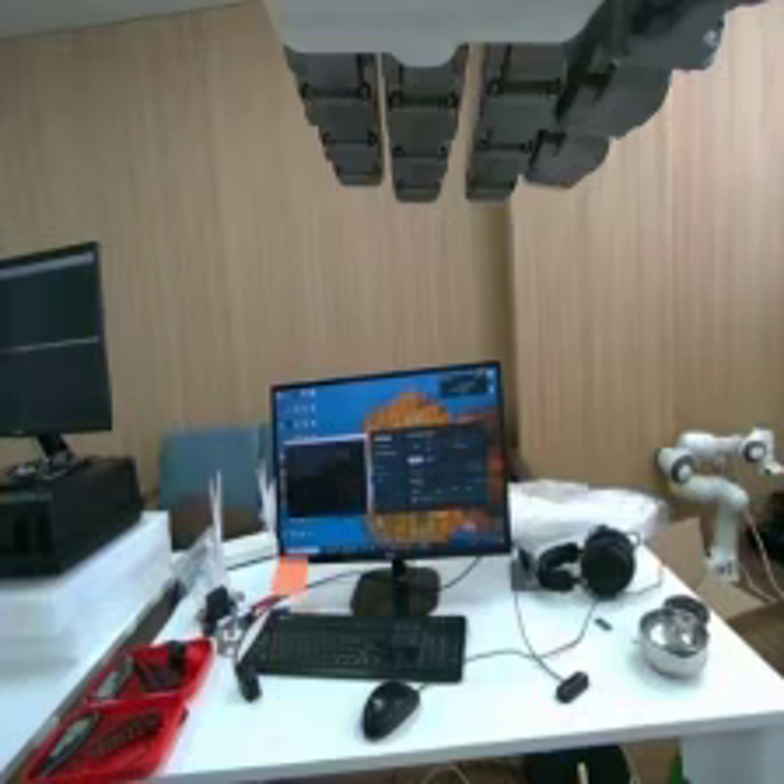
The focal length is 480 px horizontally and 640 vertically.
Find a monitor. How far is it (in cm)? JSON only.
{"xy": [393, 467], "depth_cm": 110.2}
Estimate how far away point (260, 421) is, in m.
2.87
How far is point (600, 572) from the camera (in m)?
1.01
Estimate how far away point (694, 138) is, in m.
2.51
